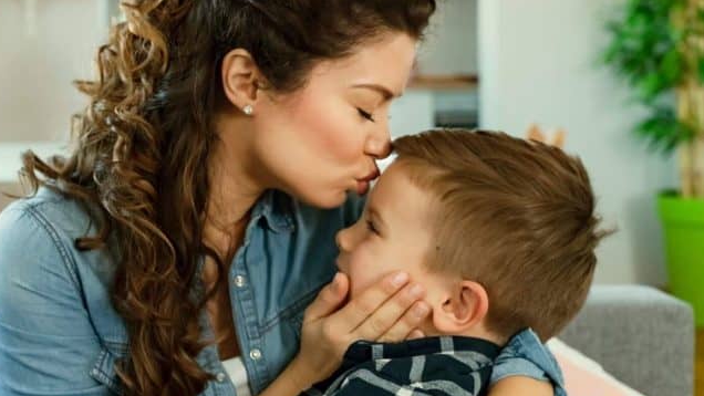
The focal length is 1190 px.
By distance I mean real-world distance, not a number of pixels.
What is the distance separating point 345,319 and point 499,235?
0.19 m

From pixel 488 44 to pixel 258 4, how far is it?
4305 millimetres

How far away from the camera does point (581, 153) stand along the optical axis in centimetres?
543

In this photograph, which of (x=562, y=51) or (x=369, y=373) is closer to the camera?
(x=369, y=373)

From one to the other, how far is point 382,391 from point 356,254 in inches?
7.0

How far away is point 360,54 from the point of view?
1.21 metres

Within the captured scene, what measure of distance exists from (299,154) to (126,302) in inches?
9.2

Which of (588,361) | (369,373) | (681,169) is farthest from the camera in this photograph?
(681,169)

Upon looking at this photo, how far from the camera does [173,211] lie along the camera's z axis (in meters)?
1.26

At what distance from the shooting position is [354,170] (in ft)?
4.08

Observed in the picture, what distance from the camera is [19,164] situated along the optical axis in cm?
352

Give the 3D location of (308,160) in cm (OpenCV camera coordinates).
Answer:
(-5, -4, 124)

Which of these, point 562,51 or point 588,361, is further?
point 562,51

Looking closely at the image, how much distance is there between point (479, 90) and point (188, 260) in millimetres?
4742

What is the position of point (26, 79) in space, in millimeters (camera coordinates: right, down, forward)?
(-1464, -534, 5283)

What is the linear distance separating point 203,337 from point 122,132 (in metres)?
0.24

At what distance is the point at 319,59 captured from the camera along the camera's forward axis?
121cm

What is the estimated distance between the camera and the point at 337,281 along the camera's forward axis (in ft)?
4.07

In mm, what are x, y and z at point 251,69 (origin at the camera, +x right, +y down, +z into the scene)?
(-105, -135, 1237)

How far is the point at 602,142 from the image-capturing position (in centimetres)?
542

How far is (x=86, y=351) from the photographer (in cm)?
122

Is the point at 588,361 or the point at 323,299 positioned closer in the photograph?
the point at 323,299

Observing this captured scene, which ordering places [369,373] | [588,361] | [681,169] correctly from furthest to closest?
[681,169] > [588,361] > [369,373]
